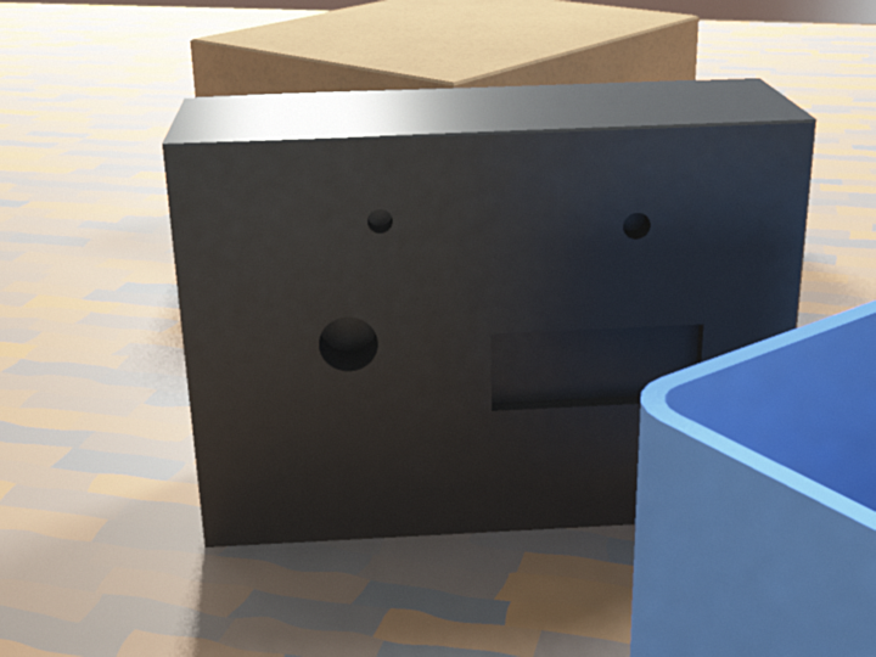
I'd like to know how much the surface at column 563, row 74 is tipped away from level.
Roughly 90 degrees.
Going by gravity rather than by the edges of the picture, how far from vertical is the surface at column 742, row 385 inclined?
Roughly 0 degrees.
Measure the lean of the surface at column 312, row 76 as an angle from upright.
Roughly 0 degrees.
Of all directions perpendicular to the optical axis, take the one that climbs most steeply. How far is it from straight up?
Roughly 23 degrees.
